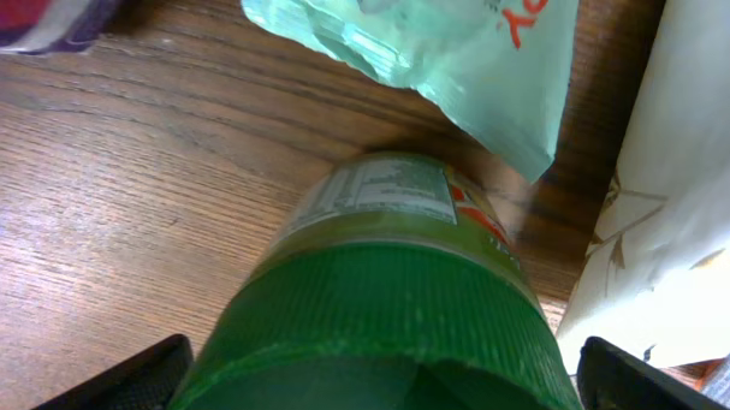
Would the mint-green soft packet seen at (476, 52) lead if the green-capped plastic bottle seen at (380, 337) and the mint-green soft packet seen at (476, 52) got reeled in toward the camera together? No
Starting at the camera, which would the arm touch after the longer straight move, the mint-green soft packet seen at (476, 52) or the green-capped plastic bottle seen at (380, 337)? The mint-green soft packet
